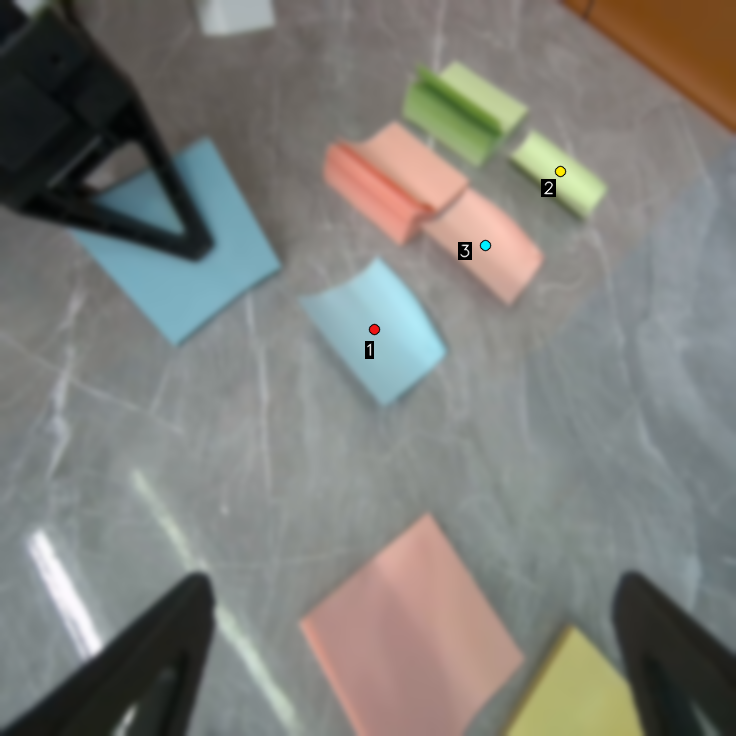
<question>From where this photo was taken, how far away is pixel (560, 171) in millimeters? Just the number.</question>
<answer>313</answer>
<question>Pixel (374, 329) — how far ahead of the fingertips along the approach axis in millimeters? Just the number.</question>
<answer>173</answer>
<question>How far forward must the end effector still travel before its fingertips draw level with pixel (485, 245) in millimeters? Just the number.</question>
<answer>236</answer>
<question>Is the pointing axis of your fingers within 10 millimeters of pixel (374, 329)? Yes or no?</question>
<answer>no</answer>
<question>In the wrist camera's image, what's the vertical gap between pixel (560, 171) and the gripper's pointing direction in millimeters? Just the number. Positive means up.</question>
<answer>67</answer>
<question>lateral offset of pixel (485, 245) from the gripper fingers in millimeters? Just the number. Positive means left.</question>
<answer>-48</answer>
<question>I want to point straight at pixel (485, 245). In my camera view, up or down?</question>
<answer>up</answer>
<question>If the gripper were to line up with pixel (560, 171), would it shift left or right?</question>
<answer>right</answer>
